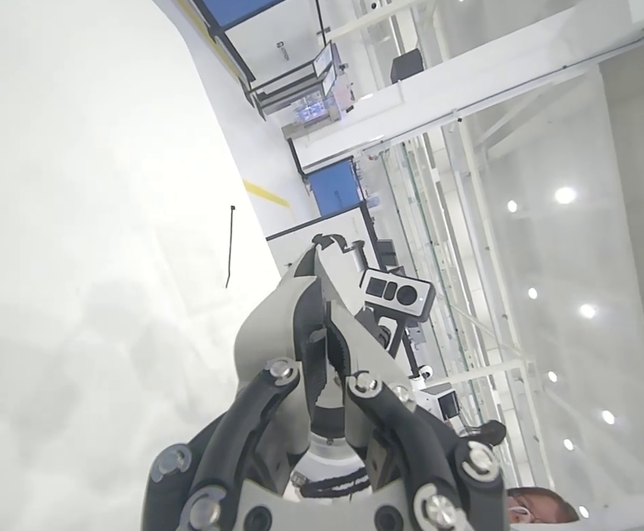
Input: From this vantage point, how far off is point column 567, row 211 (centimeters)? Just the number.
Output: 343.3
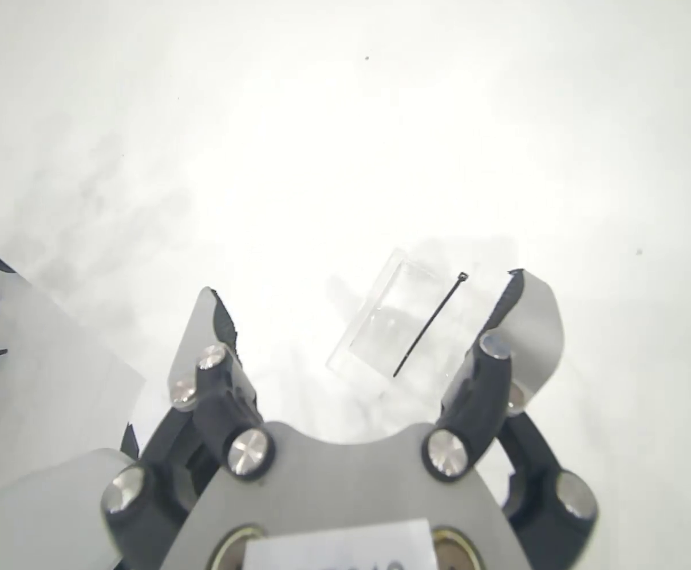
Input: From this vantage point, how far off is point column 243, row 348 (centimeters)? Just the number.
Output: 24.3
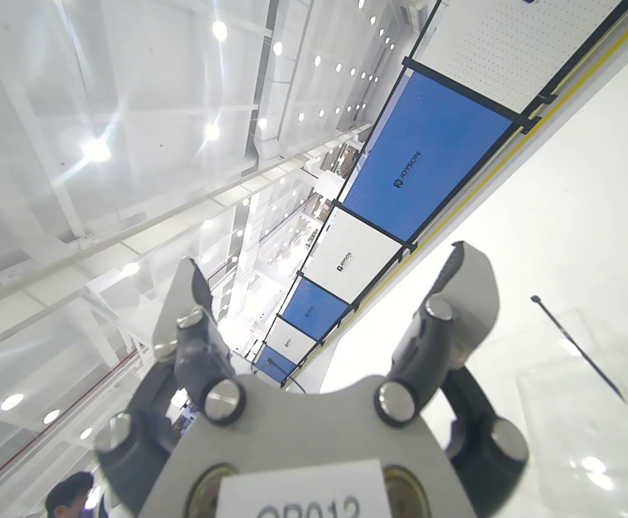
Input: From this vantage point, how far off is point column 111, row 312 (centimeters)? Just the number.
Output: 501.1
